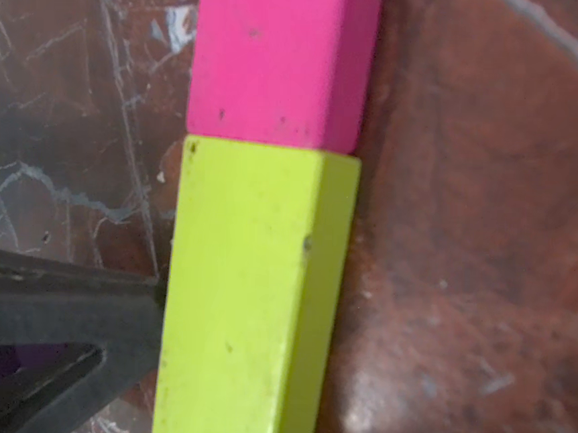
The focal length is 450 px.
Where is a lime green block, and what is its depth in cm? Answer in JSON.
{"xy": [267, 199], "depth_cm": 7.3}
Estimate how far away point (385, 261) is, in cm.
7.6
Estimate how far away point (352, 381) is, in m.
0.081
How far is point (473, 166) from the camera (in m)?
0.067
